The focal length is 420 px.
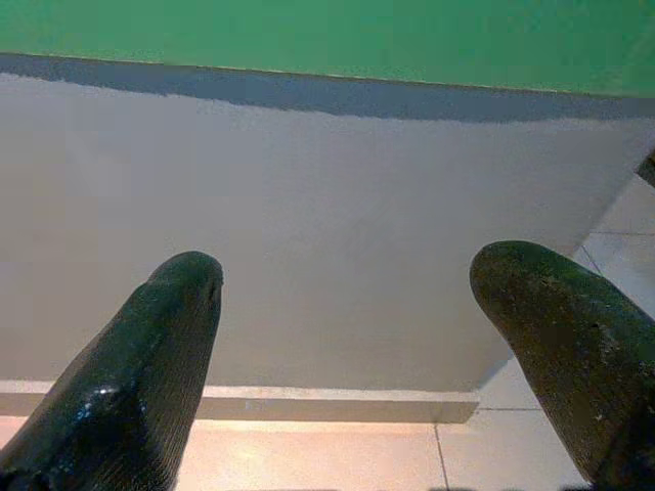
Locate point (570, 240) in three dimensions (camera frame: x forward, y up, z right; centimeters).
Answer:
(45.8, -0.1, 27.0)

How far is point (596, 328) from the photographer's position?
0.216 ft

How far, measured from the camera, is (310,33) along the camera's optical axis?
29.3 centimetres

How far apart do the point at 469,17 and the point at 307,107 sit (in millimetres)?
135

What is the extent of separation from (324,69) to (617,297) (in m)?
0.282

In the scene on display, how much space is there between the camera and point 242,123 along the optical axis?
34.2 centimetres

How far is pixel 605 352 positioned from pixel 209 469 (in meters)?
0.751

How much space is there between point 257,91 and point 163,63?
71 millimetres

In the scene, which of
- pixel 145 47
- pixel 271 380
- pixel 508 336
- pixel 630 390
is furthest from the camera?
pixel 271 380

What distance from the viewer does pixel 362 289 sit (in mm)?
501

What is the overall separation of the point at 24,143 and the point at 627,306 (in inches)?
16.87

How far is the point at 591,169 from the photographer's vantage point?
39.0 centimetres

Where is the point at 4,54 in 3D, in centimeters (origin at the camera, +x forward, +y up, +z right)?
(29.9, 13.5, -23.6)

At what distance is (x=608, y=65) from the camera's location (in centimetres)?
31.7

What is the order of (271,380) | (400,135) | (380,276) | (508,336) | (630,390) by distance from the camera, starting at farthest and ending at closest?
(271,380), (380,276), (400,135), (508,336), (630,390)

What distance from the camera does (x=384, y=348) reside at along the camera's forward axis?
0.604m

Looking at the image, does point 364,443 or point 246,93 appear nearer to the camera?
point 246,93

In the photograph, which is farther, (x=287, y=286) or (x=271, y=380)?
(x=271, y=380)

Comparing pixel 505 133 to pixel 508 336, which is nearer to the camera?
pixel 508 336

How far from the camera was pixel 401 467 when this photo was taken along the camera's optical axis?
698 mm

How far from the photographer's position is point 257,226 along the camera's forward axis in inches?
16.72

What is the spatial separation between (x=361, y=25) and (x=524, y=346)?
270 millimetres

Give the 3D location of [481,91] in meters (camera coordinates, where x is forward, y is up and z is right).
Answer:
(0.330, 0.119, 0.123)
